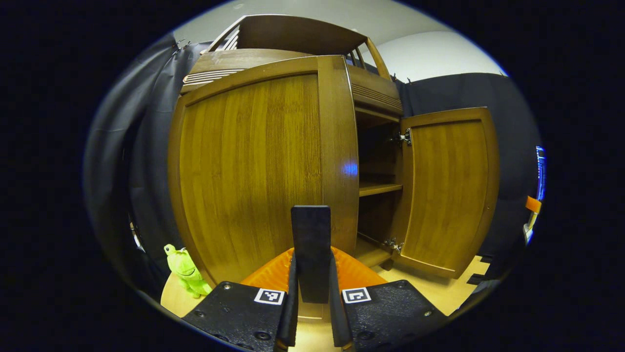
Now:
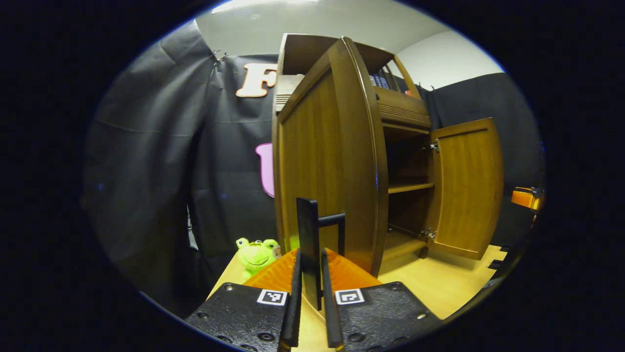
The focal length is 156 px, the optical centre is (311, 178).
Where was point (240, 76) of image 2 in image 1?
[192, 62]
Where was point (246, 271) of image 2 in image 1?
[180, 280]
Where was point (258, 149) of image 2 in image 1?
hidden
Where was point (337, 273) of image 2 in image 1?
on the gripper
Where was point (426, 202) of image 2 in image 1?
[391, 208]
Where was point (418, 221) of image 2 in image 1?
[379, 229]
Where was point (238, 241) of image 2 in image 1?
[165, 248]
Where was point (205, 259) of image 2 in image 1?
[153, 262]
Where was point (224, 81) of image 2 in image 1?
[177, 68]
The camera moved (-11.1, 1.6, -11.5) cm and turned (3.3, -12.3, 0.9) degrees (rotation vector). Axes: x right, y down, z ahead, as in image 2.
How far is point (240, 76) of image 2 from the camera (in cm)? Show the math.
Same point in image 1: (192, 62)
Lens distortion: too large to triangulate
Depth ≈ 63.6 cm
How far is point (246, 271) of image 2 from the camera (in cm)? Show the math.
Same point in image 1: (180, 280)
Lens distortion: too large to triangulate
Depth ≈ 40.2 cm
